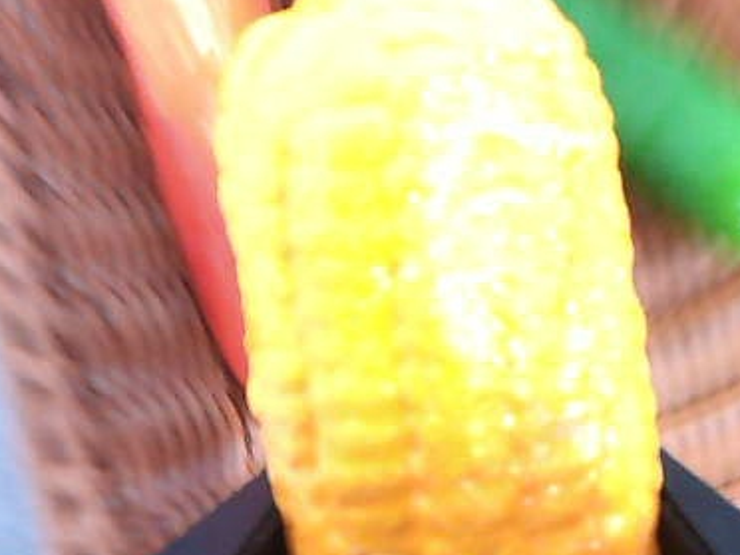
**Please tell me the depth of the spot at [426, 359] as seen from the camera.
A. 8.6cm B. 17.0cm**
A

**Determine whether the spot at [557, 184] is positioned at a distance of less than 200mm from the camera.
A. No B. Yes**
B

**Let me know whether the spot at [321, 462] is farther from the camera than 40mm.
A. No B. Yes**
B

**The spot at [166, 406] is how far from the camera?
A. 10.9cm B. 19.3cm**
B

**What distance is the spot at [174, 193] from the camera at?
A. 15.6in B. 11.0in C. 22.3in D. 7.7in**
D

